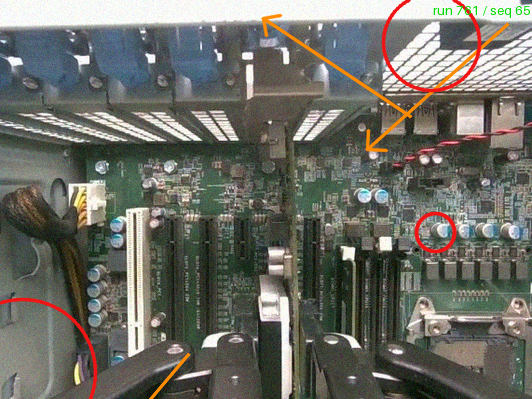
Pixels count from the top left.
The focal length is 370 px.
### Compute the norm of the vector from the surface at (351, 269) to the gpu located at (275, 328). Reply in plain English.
The direct distance between the surface at (351, 269) and the gpu located at (275, 328) works out to 7.3 cm.

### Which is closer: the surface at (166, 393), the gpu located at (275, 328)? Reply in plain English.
In the depth comparison of the surface at (166, 393) and the gpu located at (275, 328), the closer one is the surface at (166, 393).

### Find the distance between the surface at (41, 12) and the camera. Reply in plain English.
From the viewpoint of this photo, the surface at (41, 12) is 6.8 cm away.

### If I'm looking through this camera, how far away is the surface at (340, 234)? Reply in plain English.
The distance between the camera and the surface at (340, 234) comes out to 22.0 cm.

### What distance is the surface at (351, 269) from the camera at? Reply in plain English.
The camera sees the surface at (351, 269) at a depth of 19.1 cm.

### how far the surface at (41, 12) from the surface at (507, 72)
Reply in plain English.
distance from the surface at (41, 12) to the surface at (507, 72) is roughly 16.8 cm

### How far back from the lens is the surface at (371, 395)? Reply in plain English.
From the viewpoint of this photo, the surface at (371, 395) is 8.0 cm away.

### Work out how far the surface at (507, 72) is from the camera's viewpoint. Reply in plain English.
The photo places the surface at (507, 72) at a depth of 15.4 cm.

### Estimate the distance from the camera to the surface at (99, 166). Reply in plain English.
The estimated depth of the surface at (99, 166) from the camera is 21.9 cm.

